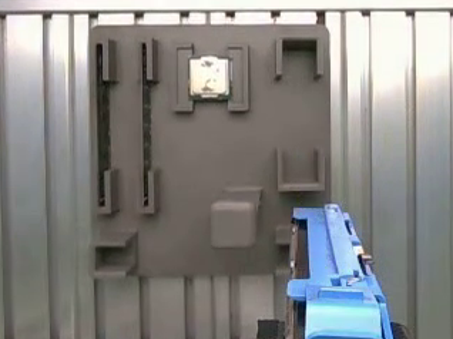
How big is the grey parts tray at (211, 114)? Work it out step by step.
Real span ≈ 21.4 cm
Opposite edges: (210, 27), (210, 274)
Span in the image = 274 − 27 = 247 px
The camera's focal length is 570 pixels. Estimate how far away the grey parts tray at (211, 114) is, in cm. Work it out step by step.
Depth = focal length × real span / span in the image = 570 × 21.4 / 247 = 49.4 cm
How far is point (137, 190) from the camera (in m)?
0.480
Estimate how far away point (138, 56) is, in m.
0.478
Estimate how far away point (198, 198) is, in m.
0.487
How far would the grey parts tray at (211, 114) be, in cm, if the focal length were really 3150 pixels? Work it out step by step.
Depth = focal length × real span / span in the image = 3150 × 21.4 / 247 = 272.9 cm
